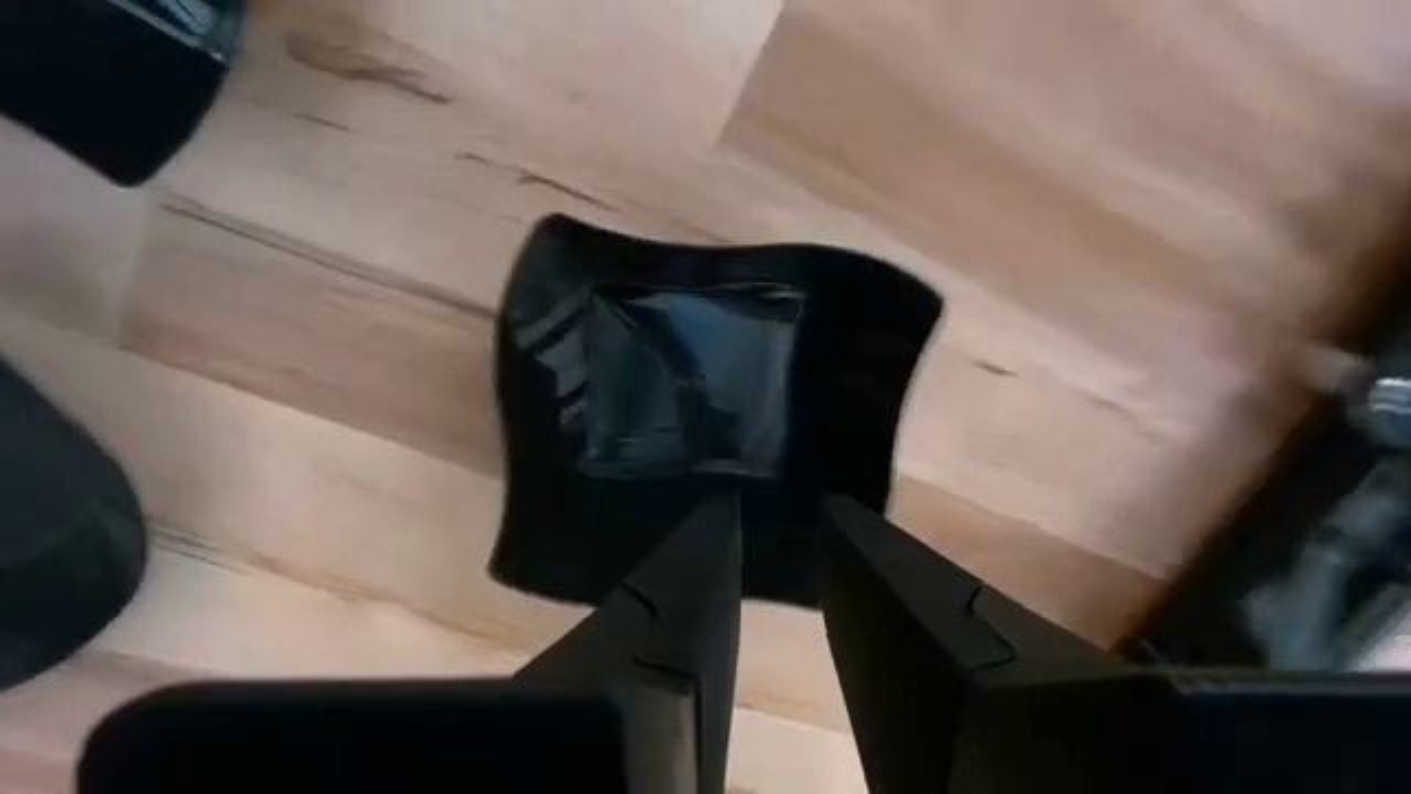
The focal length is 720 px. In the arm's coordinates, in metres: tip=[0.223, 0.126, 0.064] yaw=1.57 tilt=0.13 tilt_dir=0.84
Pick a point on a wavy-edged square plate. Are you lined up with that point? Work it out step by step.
Wavy-edged square plate: at (704, 398)
Going straight down, the gripper lands at: (735, 344)
Error right in the picture ≈ -0.007 m
Error up in the picture ≈ -0.014 m
Picture right, in the arm's axes = (cos(yaw), sin(yaw)) = (cos(1.57), sin(1.57)) = (0.001, 1.000)
Picture up, in the arm's axes = (-sin(yaw), cos(yaw)) = (-1.000, 0.001)
Move = error right × picture right + error up × picture up = -0.007 × (0.001, 1.000) + (-0.014) × (-1.000, 0.001) = (0.014, -0.007) m
New position = tip + move = (0.223, 0.126) + (0.014, -0.007) = (0.237, 0.119) m
Length of the move = √(0.014² + (-0.007)²) = 0.016 m
Lined up (within 0.02 m)? 0.016 < 0.02, so yes
